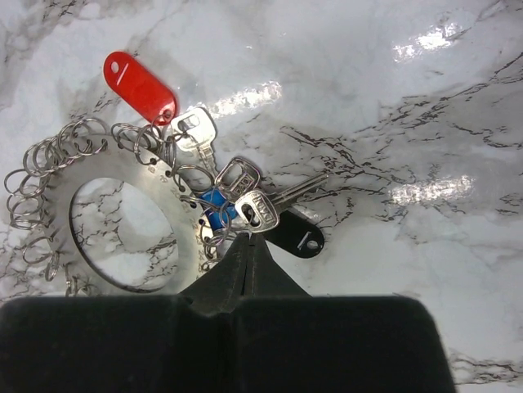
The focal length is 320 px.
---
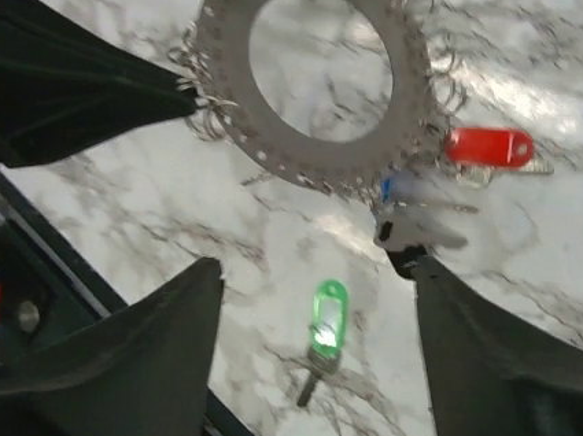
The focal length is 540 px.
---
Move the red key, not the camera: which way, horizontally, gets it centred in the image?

Left

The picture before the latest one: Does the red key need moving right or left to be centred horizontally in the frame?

Right

